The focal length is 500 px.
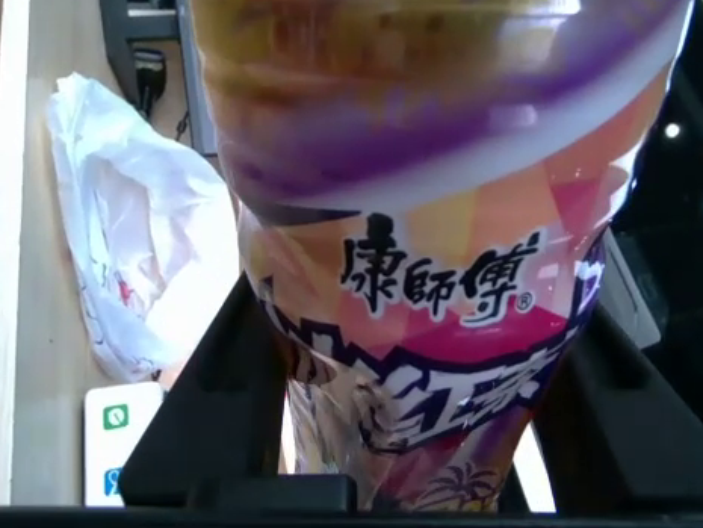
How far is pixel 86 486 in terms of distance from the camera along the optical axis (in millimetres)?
351

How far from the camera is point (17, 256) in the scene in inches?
12.15

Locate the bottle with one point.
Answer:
(431,217)

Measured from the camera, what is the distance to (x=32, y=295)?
32.4 centimetres

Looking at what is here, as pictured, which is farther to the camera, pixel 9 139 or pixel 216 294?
pixel 216 294

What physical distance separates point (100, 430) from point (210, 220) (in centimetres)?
35.1

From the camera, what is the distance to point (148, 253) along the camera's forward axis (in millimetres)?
667

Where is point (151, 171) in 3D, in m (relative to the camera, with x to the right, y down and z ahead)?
(-0.248, -0.115, 0.622)

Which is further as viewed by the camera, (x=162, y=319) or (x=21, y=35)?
(x=162, y=319)

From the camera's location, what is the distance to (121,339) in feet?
1.497

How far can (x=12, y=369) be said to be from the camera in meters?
0.283

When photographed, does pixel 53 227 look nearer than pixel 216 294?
Yes

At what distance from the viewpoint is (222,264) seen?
0.658m

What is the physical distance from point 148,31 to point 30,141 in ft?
2.011

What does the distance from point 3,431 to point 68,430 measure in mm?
94

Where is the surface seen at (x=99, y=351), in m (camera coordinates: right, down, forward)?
(-0.218, 0.076, 0.435)

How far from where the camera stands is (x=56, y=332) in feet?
1.169

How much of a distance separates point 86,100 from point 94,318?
189 millimetres
